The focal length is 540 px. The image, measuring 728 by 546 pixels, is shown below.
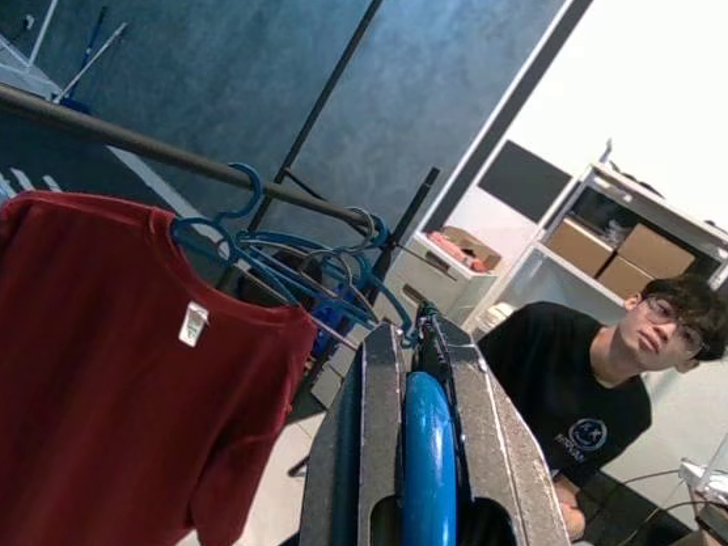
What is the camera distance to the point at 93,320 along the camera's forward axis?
53.3cm

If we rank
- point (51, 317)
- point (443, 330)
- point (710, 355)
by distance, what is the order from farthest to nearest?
point (710, 355), point (51, 317), point (443, 330)

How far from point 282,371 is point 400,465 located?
0.592 metres

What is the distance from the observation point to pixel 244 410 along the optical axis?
64.9 centimetres

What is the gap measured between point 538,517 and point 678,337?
1.218 metres

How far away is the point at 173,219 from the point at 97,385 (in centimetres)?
18.9

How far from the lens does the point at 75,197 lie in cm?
51.3

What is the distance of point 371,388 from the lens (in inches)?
3.26

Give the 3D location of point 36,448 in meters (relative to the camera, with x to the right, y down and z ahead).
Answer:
(-0.338, 0.181, 0.559)

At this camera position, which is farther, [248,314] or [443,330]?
[248,314]

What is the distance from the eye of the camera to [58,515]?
60.4 centimetres

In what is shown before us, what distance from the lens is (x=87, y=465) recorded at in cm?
58.9

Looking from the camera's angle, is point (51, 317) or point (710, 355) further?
point (710, 355)

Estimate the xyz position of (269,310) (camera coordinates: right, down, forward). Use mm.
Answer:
(-108, 42, 606)

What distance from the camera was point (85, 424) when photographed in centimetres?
56.7

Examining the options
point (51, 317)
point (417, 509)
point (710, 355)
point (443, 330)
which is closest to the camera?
point (417, 509)

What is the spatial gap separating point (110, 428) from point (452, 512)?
603 mm

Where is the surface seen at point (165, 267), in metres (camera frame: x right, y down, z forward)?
(-0.200, -0.006, 0.542)

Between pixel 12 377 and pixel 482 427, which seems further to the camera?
pixel 12 377

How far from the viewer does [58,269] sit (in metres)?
0.509

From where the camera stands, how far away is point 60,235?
1.648ft

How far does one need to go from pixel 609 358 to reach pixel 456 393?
1252mm

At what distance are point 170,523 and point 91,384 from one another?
0.760ft
